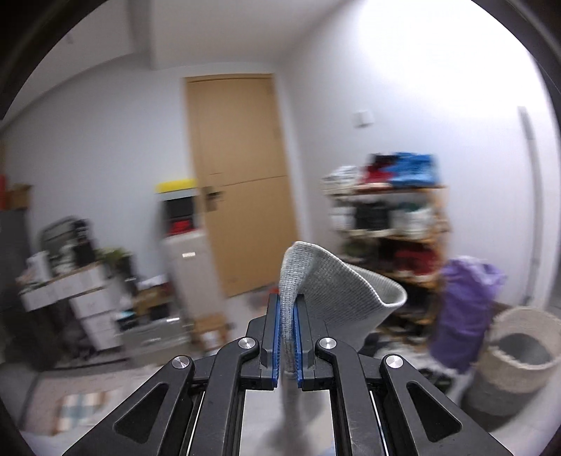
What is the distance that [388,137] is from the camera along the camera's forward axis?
0.923 meters

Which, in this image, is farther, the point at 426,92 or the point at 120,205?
the point at 120,205

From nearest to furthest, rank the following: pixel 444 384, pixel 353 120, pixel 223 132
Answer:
pixel 444 384
pixel 353 120
pixel 223 132

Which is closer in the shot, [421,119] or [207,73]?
[421,119]

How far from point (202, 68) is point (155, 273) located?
68.05 inches

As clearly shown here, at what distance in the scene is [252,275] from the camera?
178.9 centimetres

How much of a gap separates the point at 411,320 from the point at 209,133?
5.873 ft

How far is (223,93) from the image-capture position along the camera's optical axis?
54.66 inches

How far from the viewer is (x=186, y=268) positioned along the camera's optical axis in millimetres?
1151

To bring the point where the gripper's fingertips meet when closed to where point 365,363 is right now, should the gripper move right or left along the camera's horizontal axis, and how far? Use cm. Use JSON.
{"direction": "right", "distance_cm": 3.0}

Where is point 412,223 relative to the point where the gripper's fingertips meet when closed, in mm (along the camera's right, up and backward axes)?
(514, 110, -637)

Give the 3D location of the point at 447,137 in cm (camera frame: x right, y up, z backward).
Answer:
(69.1, 44.9, -64.4)

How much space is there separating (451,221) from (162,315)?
60.64 inches

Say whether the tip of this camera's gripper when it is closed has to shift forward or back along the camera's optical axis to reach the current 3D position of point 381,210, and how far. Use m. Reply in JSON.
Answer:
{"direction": "forward", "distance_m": 0.756}

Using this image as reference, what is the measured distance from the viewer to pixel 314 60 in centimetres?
114.4

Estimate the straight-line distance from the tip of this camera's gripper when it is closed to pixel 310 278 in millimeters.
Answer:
20

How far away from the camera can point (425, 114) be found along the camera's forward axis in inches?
27.20

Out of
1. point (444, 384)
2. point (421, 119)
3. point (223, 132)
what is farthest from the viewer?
point (223, 132)

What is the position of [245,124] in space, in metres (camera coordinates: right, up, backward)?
(-0.329, 0.950, -1.527)

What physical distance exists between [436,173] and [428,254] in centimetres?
36.9

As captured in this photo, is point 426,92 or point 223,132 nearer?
point 426,92

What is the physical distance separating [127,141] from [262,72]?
50.14 inches

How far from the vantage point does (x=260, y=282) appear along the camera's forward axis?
1.834 metres

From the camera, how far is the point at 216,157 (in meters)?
1.485

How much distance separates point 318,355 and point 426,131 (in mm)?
1051

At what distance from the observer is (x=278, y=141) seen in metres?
1.672

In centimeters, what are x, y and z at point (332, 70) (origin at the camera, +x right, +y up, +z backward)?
(30.0, 113.0, -105.5)
